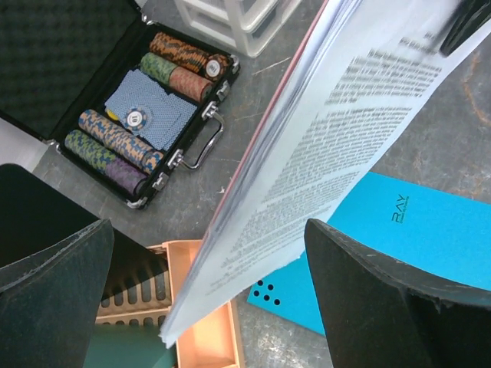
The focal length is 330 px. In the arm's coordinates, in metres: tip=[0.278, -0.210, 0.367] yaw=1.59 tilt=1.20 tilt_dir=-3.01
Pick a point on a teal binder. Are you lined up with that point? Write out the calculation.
Teal binder: pixel (461, 238)
Going straight down, the gripper lands at: (241, 246)
Error right in the image: about 0.235 m
Error up in the image: about 0.033 m
Image right, in the arm's axes = (cos(yaw), sin(yaw)) = (cos(1.59), sin(1.59)) = (-0.019, 1.000)
Image up, in the arm's axes = (-sin(yaw), cos(yaw)) = (-1.000, -0.019)
Move = error right * image right + error up * image up = 0.235 * (-0.019, 1.000) + 0.033 * (-1.000, -0.019) = (-0.037, 0.234) m
Goal = tip + move = (0.278, -0.210) + (-0.037, 0.234) = (0.241, 0.024) m
Length of the move = sqrt((-0.037)^2 + 0.234^2) = 0.237 m
Lined up (within 0.02 m)? 0.237 >= 0.02, so no
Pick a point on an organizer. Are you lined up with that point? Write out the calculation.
Organizer: pixel (208, 345)
Going straight down, the gripper lands at: (241, 246)
Error right in the image: about -0.100 m
Error up in the image: about -0.100 m
Image right, in the arm's axes = (cos(yaw), sin(yaw)) = (cos(1.59), sin(1.59)) = (-0.019, 1.000)
Image up, in the arm's axes = (-sin(yaw), cos(yaw)) = (-1.000, -0.019)
Move = error right * image right + error up * image up = -0.100 * (-0.019, 1.000) + (-0.100) * (-1.000, -0.019) = (0.102, -0.098) m
Goal = tip + move = (0.278, -0.210) + (0.102, -0.098) = (0.380, -0.308) m
Length of the move = sqrt(0.102^2 + (-0.098)^2) = 0.141 m
Lined up (within 0.02 m)? 0.141 >= 0.02, so no
